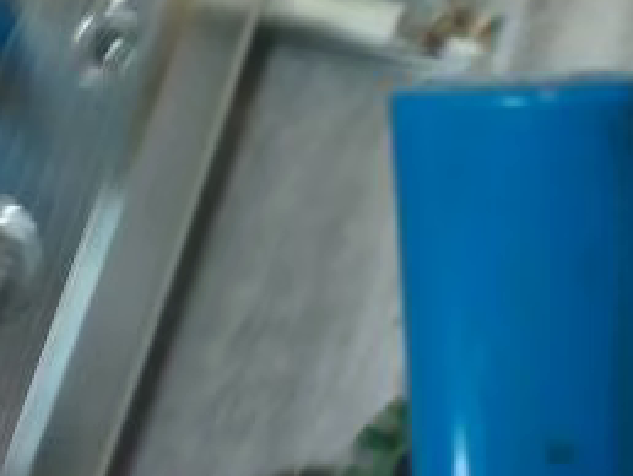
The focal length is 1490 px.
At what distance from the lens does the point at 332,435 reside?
373 mm

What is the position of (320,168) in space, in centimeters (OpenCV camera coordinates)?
(0.1, -1.8, 39.3)

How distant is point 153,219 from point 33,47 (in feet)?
0.162

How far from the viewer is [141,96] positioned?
0.355 metres

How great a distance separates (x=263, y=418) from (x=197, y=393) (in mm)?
20

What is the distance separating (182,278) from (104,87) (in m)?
0.063

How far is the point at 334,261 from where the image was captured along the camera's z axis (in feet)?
1.262

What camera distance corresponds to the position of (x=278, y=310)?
38.7 centimetres

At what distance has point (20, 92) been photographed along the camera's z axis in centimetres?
36.8

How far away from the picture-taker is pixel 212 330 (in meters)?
0.394

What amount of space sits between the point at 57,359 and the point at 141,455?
5.2 cm

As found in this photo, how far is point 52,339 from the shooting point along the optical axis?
35.0 cm

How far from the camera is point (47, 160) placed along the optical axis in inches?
14.18

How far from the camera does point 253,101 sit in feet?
1.331

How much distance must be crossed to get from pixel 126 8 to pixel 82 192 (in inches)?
1.77

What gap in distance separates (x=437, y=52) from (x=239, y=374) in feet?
0.318

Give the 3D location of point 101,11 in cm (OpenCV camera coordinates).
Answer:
(-5.0, -5.3, 36.4)

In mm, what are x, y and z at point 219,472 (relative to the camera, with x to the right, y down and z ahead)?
(-25, 60, 383)
